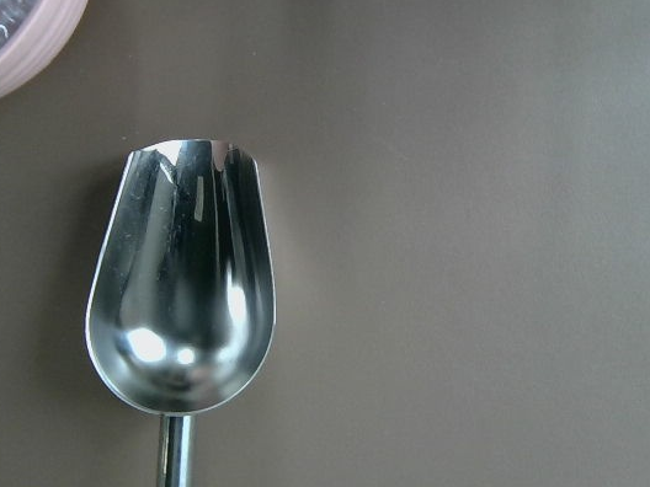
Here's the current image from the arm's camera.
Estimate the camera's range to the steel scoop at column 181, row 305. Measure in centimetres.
31.3 centimetres
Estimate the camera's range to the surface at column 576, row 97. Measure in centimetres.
32.2 centimetres
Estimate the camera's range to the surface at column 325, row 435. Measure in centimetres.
33.6 centimetres
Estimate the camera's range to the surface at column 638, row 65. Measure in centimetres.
32.0 centimetres
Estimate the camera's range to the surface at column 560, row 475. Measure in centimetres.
33.5 centimetres
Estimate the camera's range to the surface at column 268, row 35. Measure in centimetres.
32.2 centimetres
